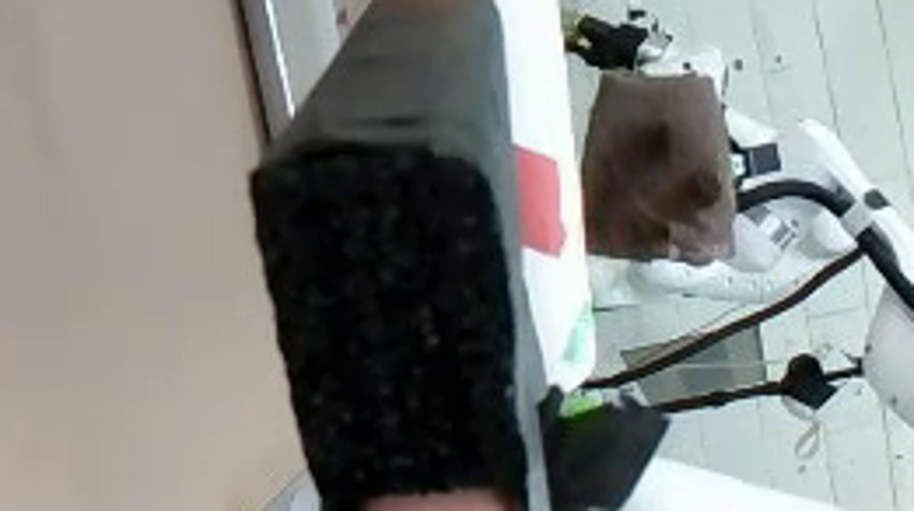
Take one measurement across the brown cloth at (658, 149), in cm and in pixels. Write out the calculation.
Physical size: about 14.3 cm
Edge pixels: (658, 78), (658, 257)
Size in pixels = 257 - 78 = 179 px
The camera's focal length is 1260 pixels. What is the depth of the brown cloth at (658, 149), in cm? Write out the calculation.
Depth = focal length * physical size / size in pixels = 1260 * 14.3 / 179 = 100.7 cm
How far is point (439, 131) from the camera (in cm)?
9.8
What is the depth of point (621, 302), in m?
2.528
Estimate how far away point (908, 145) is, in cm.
390.1
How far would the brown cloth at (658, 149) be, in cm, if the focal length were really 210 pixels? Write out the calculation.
Depth = focal length * physical size / size in pixels = 210 * 14.3 / 179 = 16.8 cm
